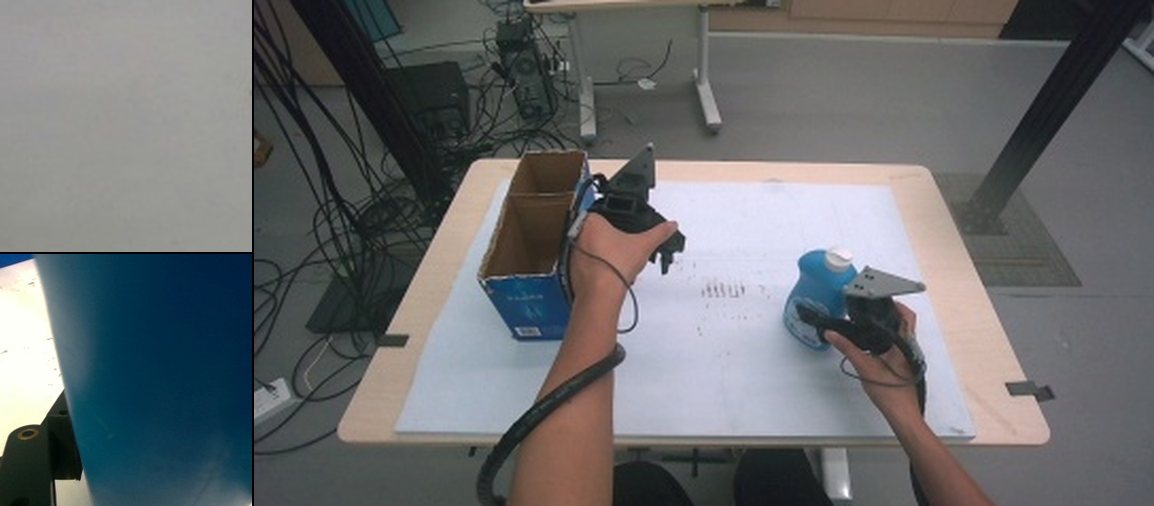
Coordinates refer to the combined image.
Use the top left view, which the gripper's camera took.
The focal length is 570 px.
<question>How far does the camera sit from the point at (14, 131) (metres)? Format: JSON</question>
<answer>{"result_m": 0.237}</answer>
<question>Work out how far the point at (141, 19) is from the camera's viewpoint. Give it in metres. Format: JSON</question>
<answer>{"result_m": 0.237}</answer>
<question>Give me the range from the camera to the point at (248, 240). Give it in metres. Format: JSON</question>
<answer>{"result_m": 0.265}</answer>
<question>Let me know the depth of the point at (37, 196). Give it in metres. Format: JSON</question>
<answer>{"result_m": 0.245}</answer>
<question>What distance separates the point at (193, 222) from the camera (metres)? Format: JSON</question>
<answer>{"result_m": 0.259}</answer>
